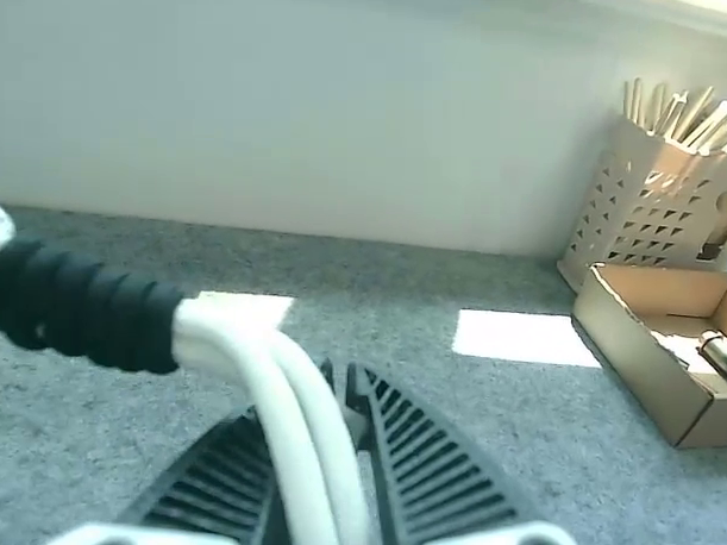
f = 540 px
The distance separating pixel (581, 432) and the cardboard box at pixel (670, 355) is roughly 9 centimeters.
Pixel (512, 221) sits 54 centimeters from the camera.
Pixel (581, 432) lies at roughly 35 centimeters from the camera.
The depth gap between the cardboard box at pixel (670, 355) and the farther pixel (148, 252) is 7 centimeters.
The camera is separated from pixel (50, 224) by 44 centimeters.
